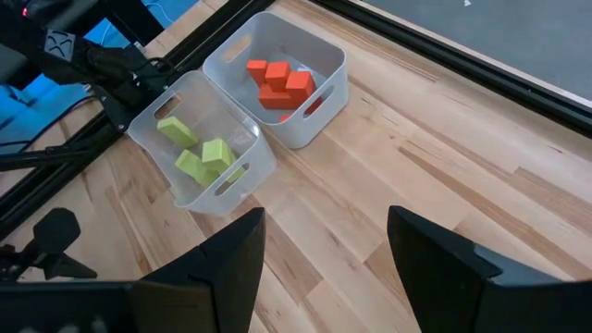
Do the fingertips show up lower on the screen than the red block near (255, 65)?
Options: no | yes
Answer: yes
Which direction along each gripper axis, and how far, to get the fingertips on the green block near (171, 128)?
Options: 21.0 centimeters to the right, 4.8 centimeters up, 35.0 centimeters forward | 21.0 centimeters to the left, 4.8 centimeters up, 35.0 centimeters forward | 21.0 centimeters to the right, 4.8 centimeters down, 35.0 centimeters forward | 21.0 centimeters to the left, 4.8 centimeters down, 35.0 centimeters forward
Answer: 21.0 centimeters to the left, 4.8 centimeters down, 35.0 centimeters forward
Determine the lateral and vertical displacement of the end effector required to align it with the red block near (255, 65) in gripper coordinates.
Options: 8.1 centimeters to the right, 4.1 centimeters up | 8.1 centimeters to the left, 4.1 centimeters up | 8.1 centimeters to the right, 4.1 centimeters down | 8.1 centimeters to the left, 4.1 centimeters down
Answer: 8.1 centimeters to the left, 4.1 centimeters up
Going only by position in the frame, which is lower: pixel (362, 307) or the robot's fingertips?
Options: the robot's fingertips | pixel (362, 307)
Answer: pixel (362, 307)
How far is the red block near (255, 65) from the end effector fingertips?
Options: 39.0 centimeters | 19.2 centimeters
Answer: 39.0 centimeters
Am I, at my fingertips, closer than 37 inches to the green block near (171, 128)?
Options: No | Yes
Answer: Yes
